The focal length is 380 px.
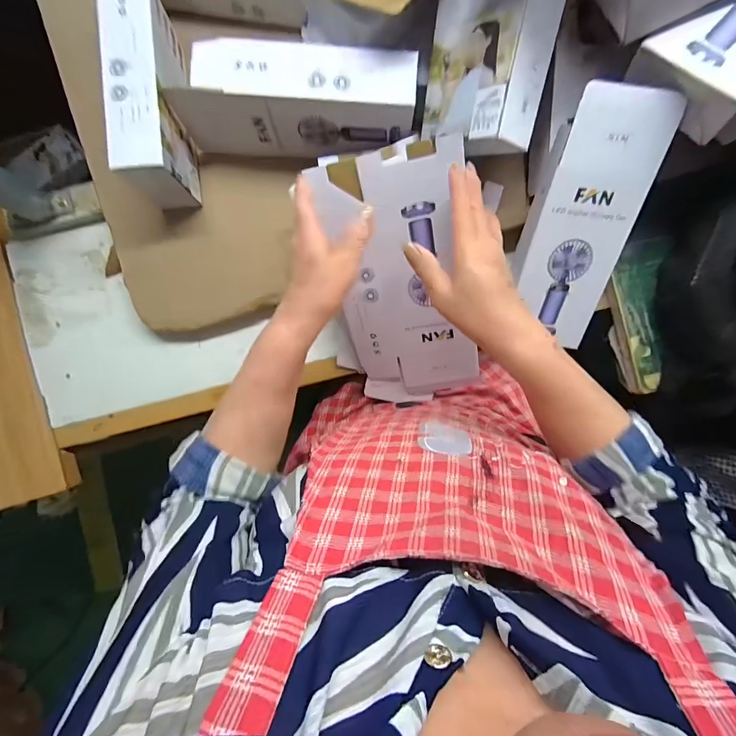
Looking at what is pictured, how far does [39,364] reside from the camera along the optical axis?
487mm

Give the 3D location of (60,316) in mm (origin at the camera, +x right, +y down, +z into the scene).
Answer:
(-396, -66, 484)

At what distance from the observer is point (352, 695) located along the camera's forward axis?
0.512 ft

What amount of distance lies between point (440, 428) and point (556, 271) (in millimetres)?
225

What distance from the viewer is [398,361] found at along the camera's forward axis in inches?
18.64

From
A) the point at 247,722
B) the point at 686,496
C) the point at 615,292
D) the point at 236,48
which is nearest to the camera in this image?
the point at 247,722

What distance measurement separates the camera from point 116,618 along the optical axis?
20.8cm

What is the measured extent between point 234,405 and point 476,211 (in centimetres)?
25.9

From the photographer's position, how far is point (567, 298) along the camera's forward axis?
1.393 ft

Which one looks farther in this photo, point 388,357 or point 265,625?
point 388,357

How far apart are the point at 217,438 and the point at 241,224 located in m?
0.333

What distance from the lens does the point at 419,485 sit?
267mm

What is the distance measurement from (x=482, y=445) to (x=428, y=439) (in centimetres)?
4.4

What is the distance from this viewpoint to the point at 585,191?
36.9 centimetres

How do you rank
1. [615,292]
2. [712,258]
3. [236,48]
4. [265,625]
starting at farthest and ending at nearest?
[615,292], [712,258], [236,48], [265,625]

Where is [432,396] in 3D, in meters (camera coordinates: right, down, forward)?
(0.089, 0.039, 0.515)

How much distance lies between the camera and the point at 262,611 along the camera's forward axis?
0.595ft

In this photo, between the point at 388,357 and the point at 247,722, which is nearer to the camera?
the point at 247,722

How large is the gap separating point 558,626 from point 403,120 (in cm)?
43.9

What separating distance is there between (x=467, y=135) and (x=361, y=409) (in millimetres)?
326

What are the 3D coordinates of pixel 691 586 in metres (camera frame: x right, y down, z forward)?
(0.195, 0.132, 0.227)

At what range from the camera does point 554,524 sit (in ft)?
0.786

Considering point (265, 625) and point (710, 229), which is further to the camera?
point (710, 229)
